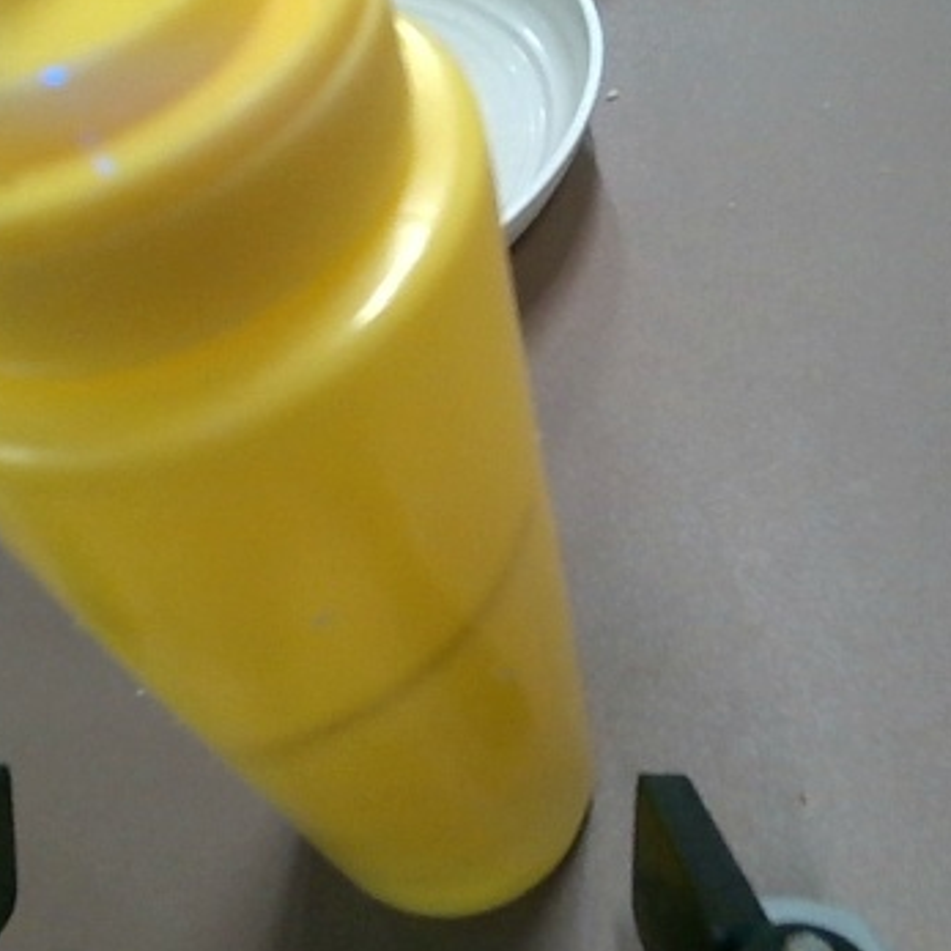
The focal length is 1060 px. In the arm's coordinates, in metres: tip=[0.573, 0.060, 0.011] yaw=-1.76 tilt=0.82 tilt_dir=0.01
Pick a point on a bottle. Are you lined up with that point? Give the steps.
Bottle: pixel (204, 349)
Spot straight below the gripper: (334, 795)
Gap right in the picture ≈ 0.024 m (measured in the arm's xy plane; from this camera angle, the point appears left of the landing spot)
Gap up in the picture ≈ -0.016 m (measured in the arm's xy plane; from this camera angle, the point appears above the landing spot)
Picture right, in the arm's axes = (cos(yaw), sin(yaw)) = (cos(-1.76), sin(-1.76)) = (-0.188, -0.982)
Picture up, in the arm's axes = (-sin(yaw), cos(yaw)) = (0.982, -0.188)
Move = gap right × picture right + gap up × picture up = 0.024 × (-0.188, -0.982) + (-0.016) × (0.982, -0.188) = (-0.020, -0.021) m
Goal = tip + move = (0.573, 0.060) + (-0.020, -0.021) = (0.553, 0.039) m
Length of the move = √((-0.020)² + (-0.021)²) = 0.029 m
Lined up (within 0.02 m)? 0.029 ≥ 0.02, so no
